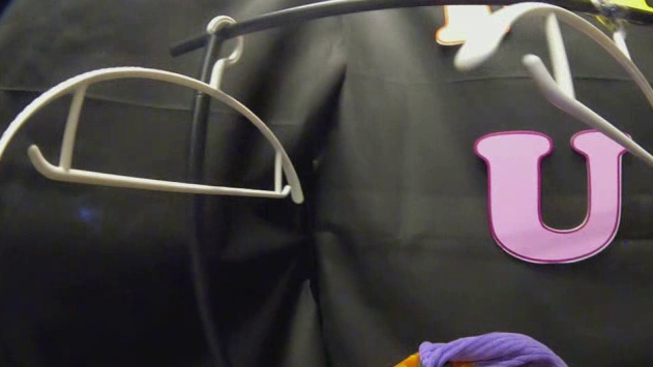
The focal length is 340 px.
Which is the more faraway one, the spot at (395, 358) or the thin black clothes rail located at (392, 1)? The spot at (395, 358)
Which is the more faraway one, the spot at (411, 309) or the spot at (182, 88)? The spot at (411, 309)
How far away does the spot at (259, 277) sit from the point where this was shot (inches)? 21.6 inches
What's the depth of the spot at (479, 162) in this frame (inches)? 22.6 inches
